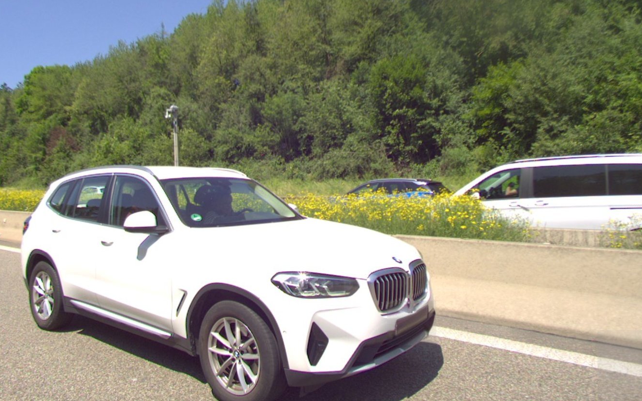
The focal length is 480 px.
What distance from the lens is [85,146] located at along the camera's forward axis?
71.1m

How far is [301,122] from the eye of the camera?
44881 mm

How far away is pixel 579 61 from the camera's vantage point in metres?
29.6

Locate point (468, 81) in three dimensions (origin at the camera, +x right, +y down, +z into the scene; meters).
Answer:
(11.75, -9.34, 40.02)

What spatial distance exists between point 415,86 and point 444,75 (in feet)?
6.70

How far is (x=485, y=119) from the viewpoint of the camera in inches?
1346

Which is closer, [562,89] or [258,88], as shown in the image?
[562,89]

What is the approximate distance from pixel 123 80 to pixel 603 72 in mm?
64127

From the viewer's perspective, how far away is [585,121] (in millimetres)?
27141

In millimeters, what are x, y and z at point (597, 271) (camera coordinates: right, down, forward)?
(2573, 637, 4883)

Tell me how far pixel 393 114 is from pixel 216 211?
103 feet

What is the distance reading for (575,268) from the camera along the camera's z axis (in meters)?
5.00

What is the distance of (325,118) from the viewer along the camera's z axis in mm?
40573

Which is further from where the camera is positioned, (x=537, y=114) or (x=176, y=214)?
(x=537, y=114)

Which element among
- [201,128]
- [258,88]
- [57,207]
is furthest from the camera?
[201,128]

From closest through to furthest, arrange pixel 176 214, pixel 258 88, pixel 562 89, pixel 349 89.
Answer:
pixel 176 214 → pixel 562 89 → pixel 349 89 → pixel 258 88

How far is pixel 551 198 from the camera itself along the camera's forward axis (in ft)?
30.5

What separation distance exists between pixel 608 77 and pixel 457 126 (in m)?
9.35

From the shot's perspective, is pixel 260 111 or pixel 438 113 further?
pixel 260 111

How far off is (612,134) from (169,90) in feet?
180

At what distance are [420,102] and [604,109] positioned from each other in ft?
36.1

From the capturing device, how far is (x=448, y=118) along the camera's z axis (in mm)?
34940

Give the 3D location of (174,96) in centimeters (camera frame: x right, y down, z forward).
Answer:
(-1870, -1285, 5907)
